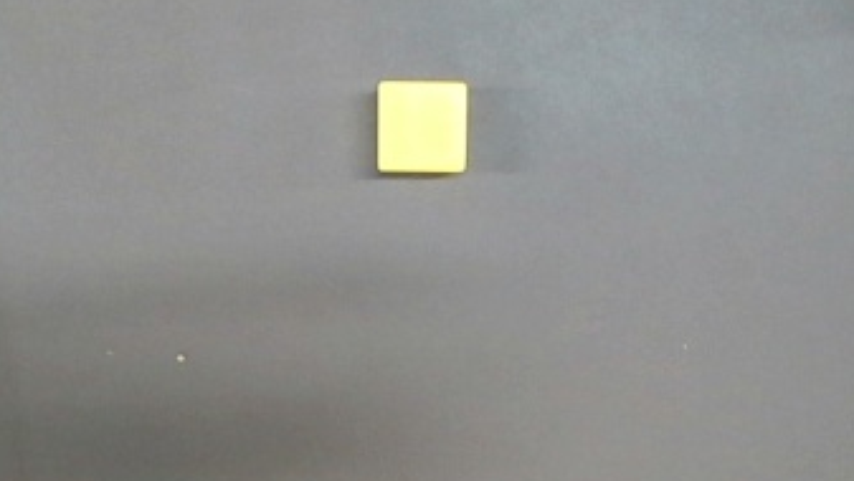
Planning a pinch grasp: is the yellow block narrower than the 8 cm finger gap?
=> yes
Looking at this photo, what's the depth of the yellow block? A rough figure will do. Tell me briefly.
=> Somewhere near 55 cm.
